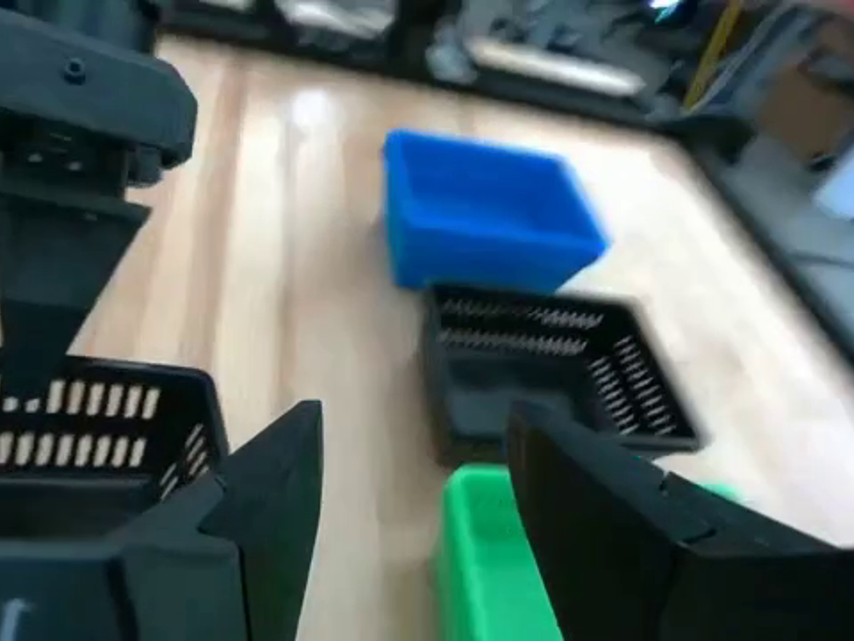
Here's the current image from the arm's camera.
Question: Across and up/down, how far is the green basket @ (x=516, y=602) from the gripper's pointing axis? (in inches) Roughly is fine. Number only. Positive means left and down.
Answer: -3, 7

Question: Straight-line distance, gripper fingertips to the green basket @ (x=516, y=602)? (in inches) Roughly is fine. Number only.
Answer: 9

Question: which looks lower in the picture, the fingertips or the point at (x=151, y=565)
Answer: the point at (x=151, y=565)

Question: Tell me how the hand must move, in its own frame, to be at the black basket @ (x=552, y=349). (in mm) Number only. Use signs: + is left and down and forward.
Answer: -128, 101, 270

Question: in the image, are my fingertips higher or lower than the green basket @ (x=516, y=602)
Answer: higher

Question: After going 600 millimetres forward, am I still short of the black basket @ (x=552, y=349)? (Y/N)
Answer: N

